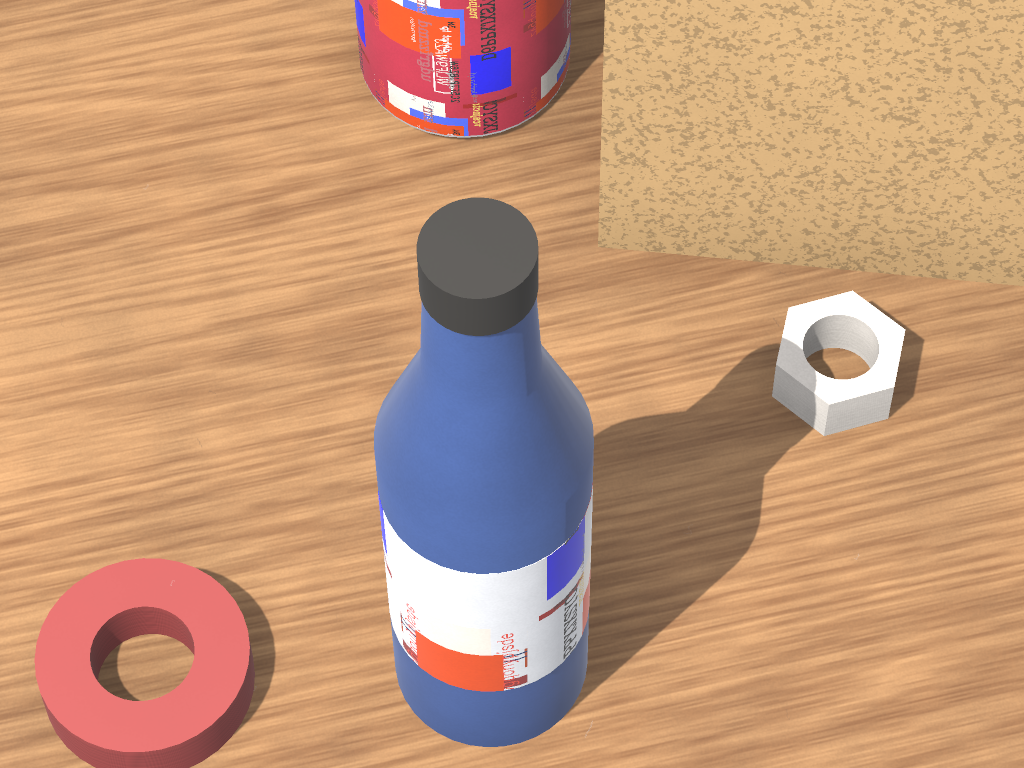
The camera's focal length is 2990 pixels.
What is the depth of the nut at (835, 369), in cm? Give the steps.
Physical size ≈ 4.9 cm
Opposite edges: (823, 435), (851, 291)
Size in the image = sqrt((851 - 823)^2 + (435 - 291)^2) = 147 px
Depth = focal length * physical size / size in the image = 2990 * 4.9 / 147 = 99.7 cm
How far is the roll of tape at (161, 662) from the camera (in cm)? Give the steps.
Physical size ≈ 6.7 cm
Opposite edges: (35, 662), (253, 662)
Size in the image = 253 - 35 = 218 px
Depth = focal length * physical size / size in the image = 2990 * 6.7 / 218 = 91.9 cm
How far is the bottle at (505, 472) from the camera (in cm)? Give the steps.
Physical size ≈ 5.8 cm
Opposite edges: (376, 472), (592, 472)
Size in the image = 592 - 376 = 216 px
Depth = focal length * physical size / size in the image = 2990 * 5.8 / 216 = 80.3 cm
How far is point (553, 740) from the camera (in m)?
0.919
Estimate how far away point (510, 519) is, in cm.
79.7
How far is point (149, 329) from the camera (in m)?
0.997
